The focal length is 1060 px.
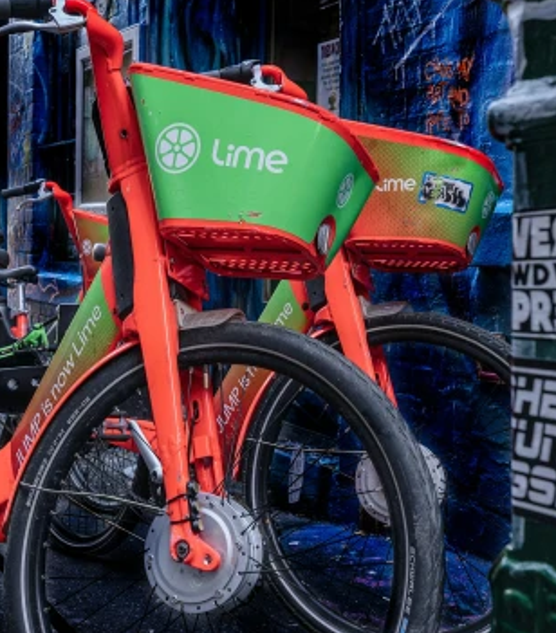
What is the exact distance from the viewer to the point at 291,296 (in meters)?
3.00

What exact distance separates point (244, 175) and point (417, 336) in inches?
40.9

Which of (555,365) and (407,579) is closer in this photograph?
(555,365)

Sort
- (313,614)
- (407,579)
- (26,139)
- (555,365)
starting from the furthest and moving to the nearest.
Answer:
(26,139) > (313,614) > (407,579) > (555,365)

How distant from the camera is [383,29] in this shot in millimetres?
4235

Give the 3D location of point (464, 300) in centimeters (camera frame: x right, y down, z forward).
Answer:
(67, -6, 381)

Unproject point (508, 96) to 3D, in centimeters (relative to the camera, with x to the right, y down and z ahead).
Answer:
(23, -22, 106)

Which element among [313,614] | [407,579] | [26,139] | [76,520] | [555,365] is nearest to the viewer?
[555,365]

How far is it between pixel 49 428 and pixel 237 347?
0.44 m

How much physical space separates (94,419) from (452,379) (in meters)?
1.94

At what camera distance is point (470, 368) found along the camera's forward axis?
372 cm

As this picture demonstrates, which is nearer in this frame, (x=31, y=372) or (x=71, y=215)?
(x=31, y=372)

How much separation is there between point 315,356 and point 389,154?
89cm

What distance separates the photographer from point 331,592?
3338mm

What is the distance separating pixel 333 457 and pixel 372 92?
1.50 m

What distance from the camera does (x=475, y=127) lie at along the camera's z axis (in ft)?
12.5

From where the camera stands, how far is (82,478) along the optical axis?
2718 millimetres

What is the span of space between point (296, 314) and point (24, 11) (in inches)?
45.4

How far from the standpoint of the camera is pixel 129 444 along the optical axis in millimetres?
2794

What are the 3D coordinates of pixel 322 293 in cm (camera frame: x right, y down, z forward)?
(12, -6, 281)

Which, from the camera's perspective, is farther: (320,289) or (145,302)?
(320,289)

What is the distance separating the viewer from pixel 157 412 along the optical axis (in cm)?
210

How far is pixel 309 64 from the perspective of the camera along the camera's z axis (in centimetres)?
597
